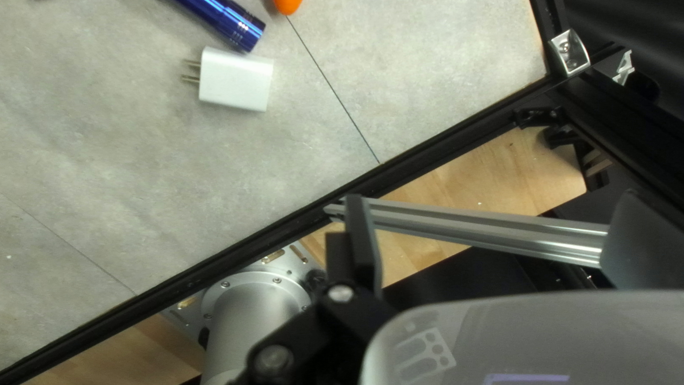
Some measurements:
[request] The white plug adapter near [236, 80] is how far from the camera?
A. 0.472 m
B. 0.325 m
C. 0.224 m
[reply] B
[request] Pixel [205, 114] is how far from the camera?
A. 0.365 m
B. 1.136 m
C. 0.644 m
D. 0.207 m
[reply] A
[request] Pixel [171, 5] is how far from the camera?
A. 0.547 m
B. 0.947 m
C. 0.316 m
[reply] C
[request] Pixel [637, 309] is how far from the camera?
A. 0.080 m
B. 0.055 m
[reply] A
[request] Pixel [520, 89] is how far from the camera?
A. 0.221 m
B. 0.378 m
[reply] B
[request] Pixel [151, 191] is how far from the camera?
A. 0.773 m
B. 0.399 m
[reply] B
